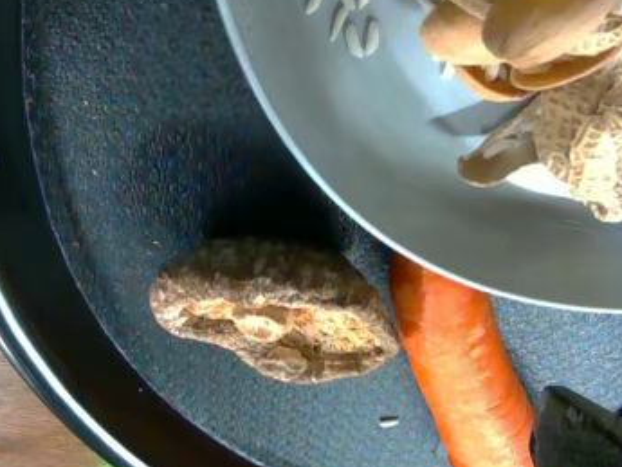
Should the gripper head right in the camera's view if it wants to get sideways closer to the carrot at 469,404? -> yes
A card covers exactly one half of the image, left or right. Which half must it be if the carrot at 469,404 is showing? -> left
